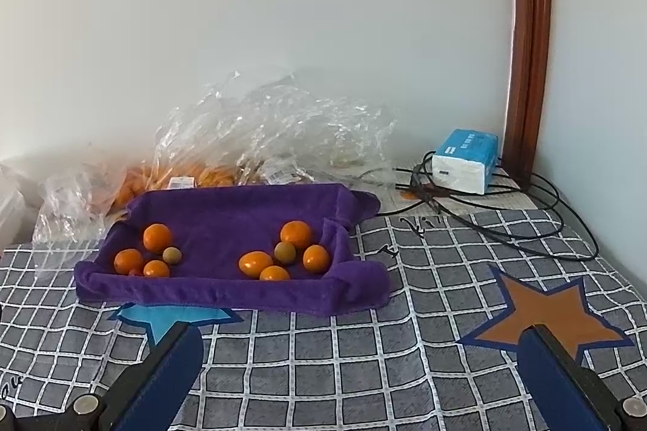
Compared with the purple towel @ <223, 223>, the blue-and-white box @ <462, 166> sits to the right in the photo.
Taking the purple towel @ <223, 223> as reference, the orange star appears on the right side in the photo.
the depth move for the blue-and-white box @ <462, 166> to reach the orange star, relative to the camera, is closer
Along the image's vertical axis, the blue-and-white box @ <462, 166> is displaced from the orange star in this direction: up.
Toward the purple towel @ <223, 223>, the orange star must move in the image in this vertical direction: up.
